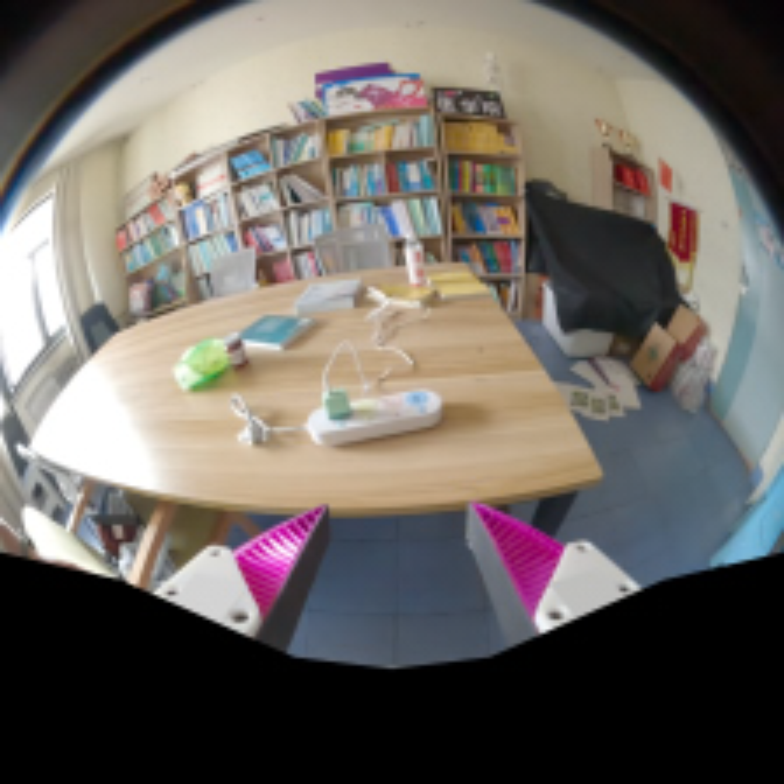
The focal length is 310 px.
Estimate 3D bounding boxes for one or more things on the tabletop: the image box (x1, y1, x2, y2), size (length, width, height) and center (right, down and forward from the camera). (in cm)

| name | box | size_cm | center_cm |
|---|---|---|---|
| white power strip | [308, 388, 441, 444] | [22.6, 6.5, 4.0] | [-2.6, 5.0, 53.1] |

